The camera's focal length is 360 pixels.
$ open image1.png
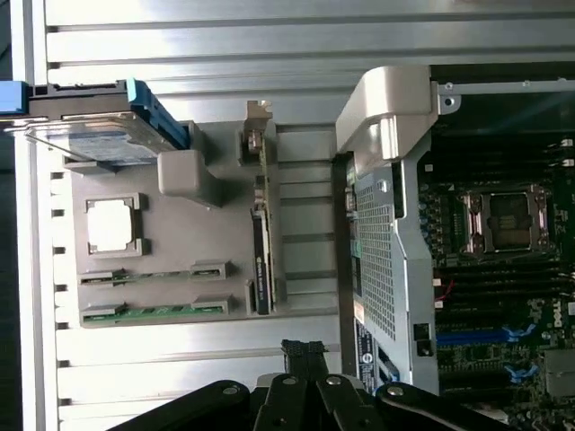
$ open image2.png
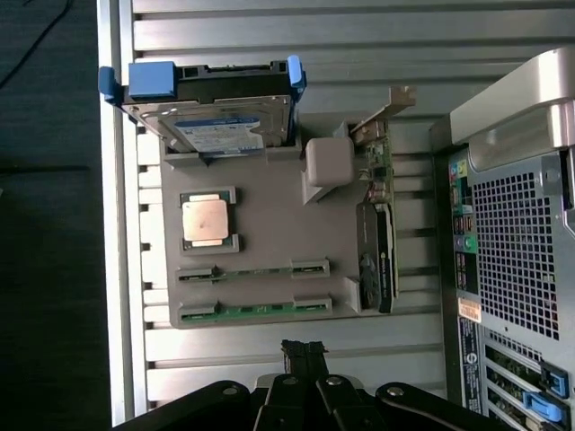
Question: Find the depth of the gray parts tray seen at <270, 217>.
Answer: about 35.5 centimetres

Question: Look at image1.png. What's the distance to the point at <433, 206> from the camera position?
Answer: about 36.7 centimetres

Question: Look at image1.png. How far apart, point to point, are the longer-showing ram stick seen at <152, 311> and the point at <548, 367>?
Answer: about 40.9 centimetres

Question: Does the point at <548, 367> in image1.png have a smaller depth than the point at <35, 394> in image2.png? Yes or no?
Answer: yes

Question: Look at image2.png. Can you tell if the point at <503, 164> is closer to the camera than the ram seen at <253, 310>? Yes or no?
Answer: yes

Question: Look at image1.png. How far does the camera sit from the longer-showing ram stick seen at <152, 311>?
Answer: about 35.2 centimetres

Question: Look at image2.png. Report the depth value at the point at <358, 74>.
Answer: about 37.2 centimetres

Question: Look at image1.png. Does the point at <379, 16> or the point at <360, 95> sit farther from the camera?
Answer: the point at <379, 16>

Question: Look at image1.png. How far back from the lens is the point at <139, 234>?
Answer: about 36.7 centimetres

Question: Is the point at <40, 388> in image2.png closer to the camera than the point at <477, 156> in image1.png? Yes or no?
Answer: no

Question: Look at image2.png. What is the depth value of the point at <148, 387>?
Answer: about 35.4 centimetres

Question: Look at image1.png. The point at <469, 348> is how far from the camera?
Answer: about 36.4 centimetres

